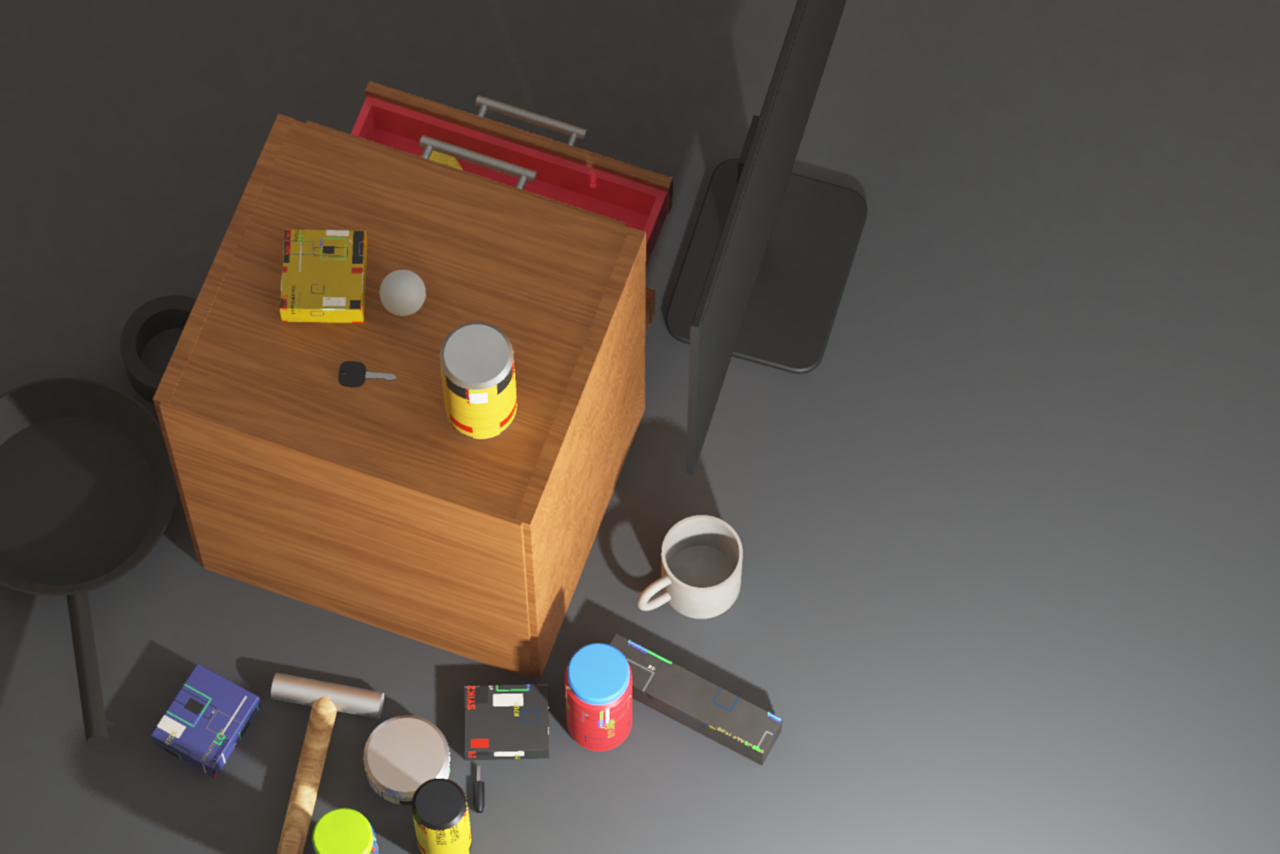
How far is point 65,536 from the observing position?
411.1 cm

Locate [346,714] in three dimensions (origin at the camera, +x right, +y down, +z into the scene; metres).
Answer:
(-0.295, 0.289, 4.042)

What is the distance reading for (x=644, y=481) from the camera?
4.140 metres

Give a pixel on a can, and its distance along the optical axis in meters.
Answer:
(478, 380), 3.590 meters

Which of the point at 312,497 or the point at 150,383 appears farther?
the point at 150,383

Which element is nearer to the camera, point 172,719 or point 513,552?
point 513,552

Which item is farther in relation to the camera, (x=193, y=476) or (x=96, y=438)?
(x=96, y=438)

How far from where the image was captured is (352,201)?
379.4 centimetres

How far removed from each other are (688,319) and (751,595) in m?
0.310

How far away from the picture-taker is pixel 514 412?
3.695m

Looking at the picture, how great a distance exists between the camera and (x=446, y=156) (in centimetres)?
404.1

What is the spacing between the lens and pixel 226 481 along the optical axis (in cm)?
383.8

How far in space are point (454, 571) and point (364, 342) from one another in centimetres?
25.3

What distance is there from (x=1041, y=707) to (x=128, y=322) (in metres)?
1.016

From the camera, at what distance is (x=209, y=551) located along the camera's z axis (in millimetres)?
4047

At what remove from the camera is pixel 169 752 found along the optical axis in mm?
4022

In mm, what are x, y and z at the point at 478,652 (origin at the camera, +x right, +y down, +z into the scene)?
(-162, 226, 4038)

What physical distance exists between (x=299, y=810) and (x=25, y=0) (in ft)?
3.216
